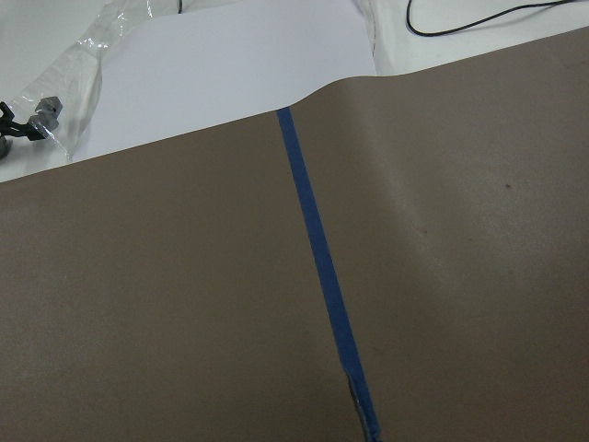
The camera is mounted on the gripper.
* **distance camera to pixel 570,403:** 19.9 centimeters
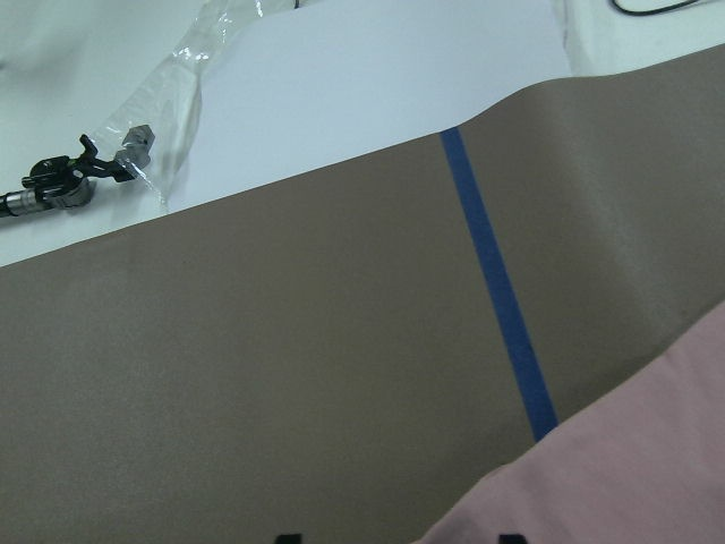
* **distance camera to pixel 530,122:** 27.3 centimeters
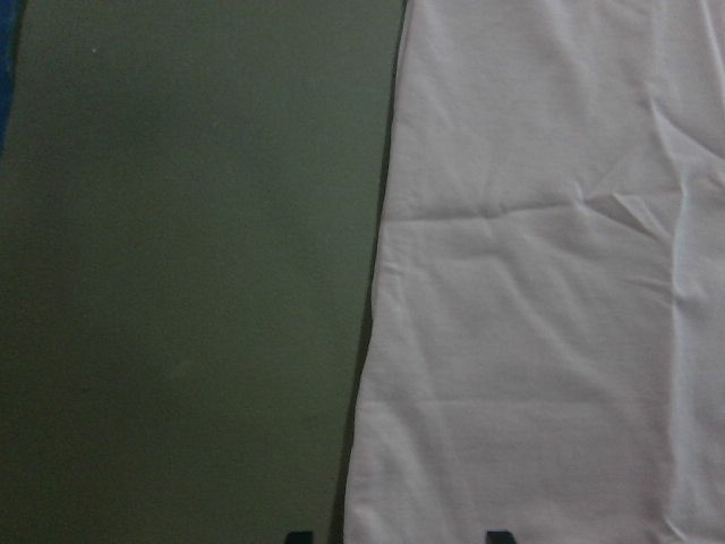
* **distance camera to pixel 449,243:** 17.8 centimeters
